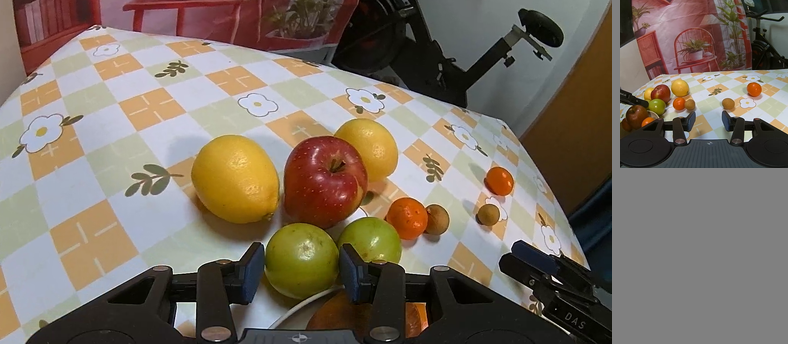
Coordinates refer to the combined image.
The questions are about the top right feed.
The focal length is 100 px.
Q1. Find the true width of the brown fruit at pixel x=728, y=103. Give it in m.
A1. Roughly 0.029 m.

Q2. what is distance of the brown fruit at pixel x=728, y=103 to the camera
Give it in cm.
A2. Maybe 20.4 cm.

